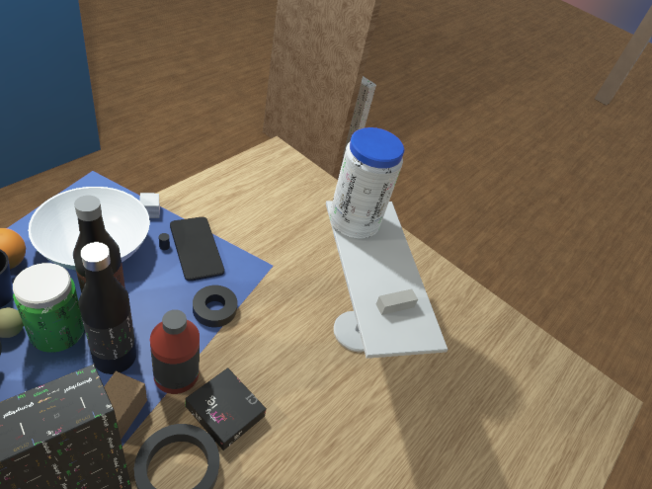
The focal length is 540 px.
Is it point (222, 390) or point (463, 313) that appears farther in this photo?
point (463, 313)

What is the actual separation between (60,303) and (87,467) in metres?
0.240

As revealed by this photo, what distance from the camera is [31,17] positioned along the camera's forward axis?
1601mm

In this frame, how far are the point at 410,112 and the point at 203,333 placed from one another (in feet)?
6.897

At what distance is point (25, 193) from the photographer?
187.6 centimetres

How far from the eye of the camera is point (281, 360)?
84.7 centimetres

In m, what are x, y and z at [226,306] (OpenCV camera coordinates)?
(-0.159, 0.100, 0.873)

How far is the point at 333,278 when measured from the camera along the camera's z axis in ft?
3.215

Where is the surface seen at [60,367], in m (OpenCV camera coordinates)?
(-0.376, 0.175, 0.775)

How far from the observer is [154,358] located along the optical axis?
724 millimetres

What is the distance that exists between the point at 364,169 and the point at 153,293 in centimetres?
41.5

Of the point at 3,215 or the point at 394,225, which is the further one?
the point at 3,215

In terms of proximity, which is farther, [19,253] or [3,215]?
[3,215]

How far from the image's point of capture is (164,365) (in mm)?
721

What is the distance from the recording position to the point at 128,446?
2.361 ft

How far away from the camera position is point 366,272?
77.4 centimetres

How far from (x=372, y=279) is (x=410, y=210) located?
1449 mm
